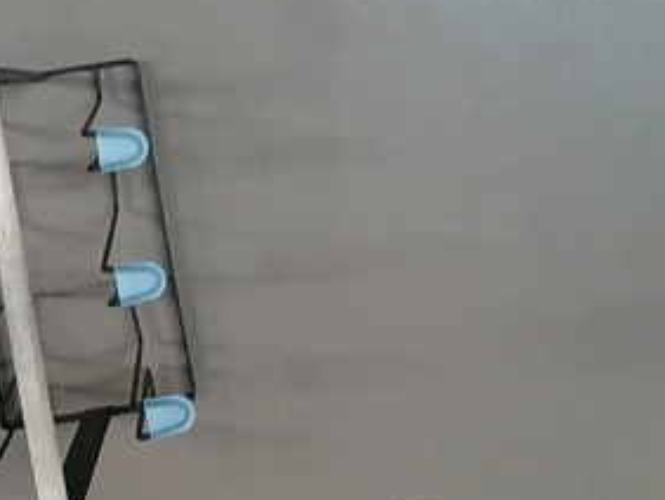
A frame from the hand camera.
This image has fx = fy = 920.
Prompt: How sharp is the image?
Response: It is somewhat soft and low in resolution.

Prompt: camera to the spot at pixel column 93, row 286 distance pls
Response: around 58.8 cm

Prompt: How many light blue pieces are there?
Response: There are three light blue pieces.

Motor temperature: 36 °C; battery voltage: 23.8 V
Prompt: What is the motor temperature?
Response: 36 °C

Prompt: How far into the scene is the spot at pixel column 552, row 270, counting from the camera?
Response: around 62.8 cm

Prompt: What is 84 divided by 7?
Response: 12

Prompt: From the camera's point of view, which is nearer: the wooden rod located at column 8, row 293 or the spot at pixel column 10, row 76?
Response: the wooden rod located at column 8, row 293

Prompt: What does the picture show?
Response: A black wire rack with light blue rounded tips and a pale pole stand at the left against a plain grey surface.

